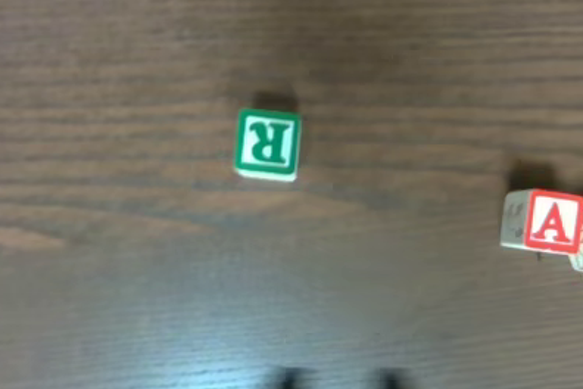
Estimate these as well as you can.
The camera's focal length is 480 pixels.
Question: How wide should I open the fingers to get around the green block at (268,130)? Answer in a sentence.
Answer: The physical width of the green block at (268,130) comes out to 2.9 cm.

